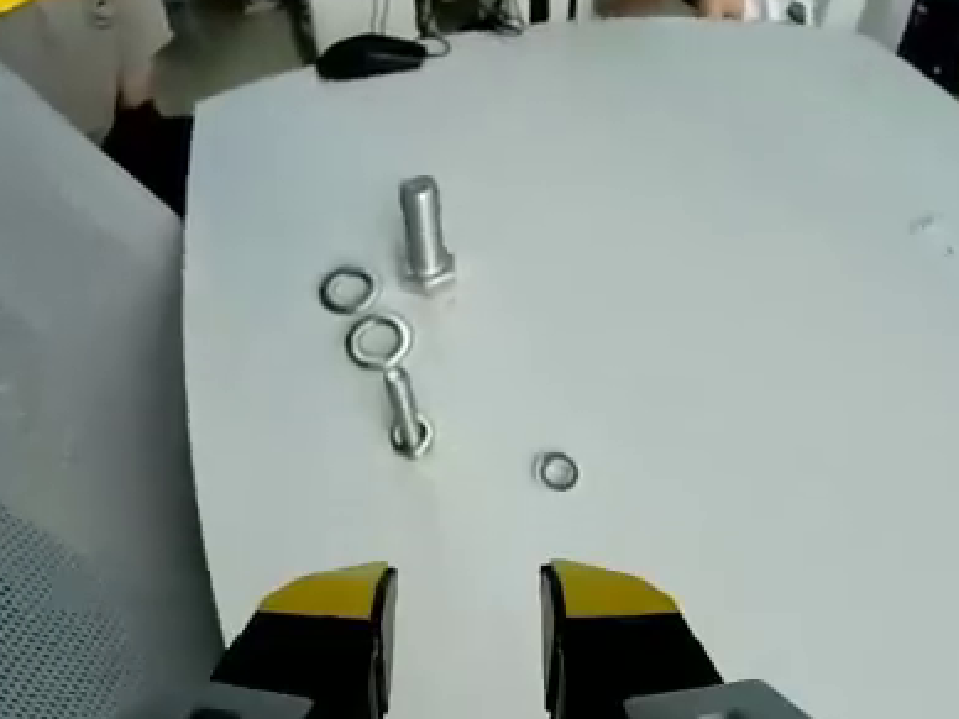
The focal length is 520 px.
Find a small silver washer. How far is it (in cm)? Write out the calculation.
Location: (367, 322)
Edges: (347, 340), (411, 340)
Apparent size = 411 − 347 = 64 px
True size ≈ 3.4 cm
Distance from the camera = focal length × true size / apparent size = 520 × 3.4 / 64 = 27.6 cm
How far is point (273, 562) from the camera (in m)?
0.205
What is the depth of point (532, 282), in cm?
29.4
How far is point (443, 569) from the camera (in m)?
0.202
